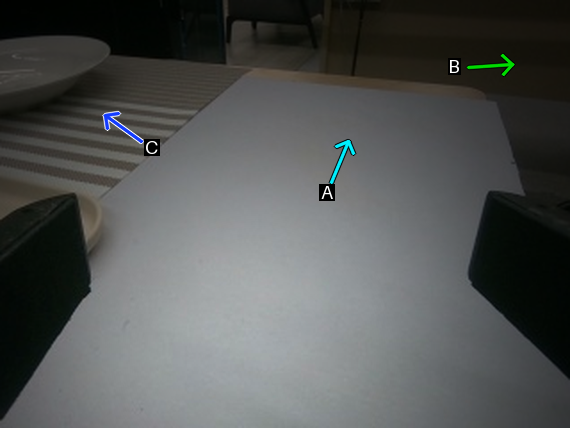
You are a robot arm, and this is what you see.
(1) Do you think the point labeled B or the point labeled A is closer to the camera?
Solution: point labeled A
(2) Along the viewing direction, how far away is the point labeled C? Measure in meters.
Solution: 0.349
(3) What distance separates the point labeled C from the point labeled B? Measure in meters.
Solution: 1.445
